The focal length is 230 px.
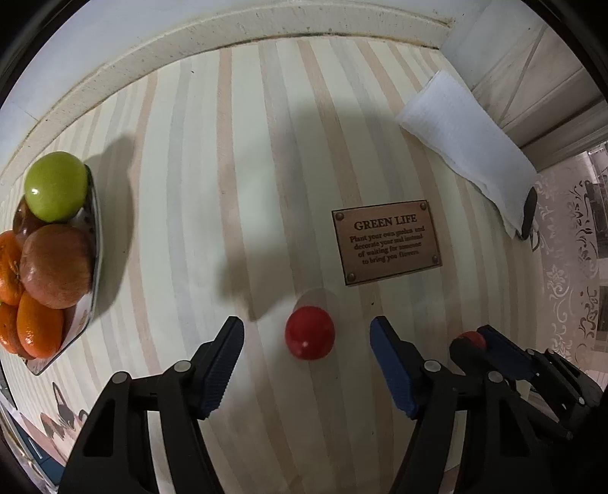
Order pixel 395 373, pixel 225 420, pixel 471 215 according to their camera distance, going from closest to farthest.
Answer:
pixel 395 373 → pixel 225 420 → pixel 471 215

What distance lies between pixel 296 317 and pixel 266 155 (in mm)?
108

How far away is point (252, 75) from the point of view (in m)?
0.154

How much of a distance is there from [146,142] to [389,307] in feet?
0.755

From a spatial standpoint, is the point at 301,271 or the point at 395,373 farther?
the point at 301,271

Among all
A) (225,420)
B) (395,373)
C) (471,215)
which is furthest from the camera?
(471,215)

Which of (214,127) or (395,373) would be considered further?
(214,127)

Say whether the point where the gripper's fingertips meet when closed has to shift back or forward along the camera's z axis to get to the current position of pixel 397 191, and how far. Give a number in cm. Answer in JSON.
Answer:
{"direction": "forward", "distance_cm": 2.0}

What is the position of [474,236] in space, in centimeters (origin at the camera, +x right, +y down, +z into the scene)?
(13.6, -1.7, 15.1)

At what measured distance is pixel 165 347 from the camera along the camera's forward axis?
0.440ft

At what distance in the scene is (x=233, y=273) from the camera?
0.141 m

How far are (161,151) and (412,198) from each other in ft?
0.643

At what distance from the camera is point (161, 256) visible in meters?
0.139

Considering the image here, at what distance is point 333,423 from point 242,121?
0.231 m

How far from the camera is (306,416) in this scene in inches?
5.30

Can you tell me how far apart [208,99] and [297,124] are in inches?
3.33

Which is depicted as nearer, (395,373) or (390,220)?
(395,373)

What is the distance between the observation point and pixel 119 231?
139mm

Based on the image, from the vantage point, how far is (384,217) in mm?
148

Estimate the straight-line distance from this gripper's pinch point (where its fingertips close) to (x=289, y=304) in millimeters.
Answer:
15

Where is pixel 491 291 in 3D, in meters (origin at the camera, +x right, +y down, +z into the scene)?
(0.156, 0.028, 0.148)

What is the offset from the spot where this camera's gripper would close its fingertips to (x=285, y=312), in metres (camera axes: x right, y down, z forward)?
(-0.012, -0.001, 0.010)

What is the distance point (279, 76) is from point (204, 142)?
88 mm

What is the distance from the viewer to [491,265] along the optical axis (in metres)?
0.150

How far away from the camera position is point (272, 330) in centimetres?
13.9

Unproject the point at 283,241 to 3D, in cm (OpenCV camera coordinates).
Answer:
(-1.4, -1.0, 14.4)

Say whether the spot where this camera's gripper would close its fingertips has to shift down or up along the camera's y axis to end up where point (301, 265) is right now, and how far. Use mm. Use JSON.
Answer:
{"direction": "up", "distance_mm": 30}
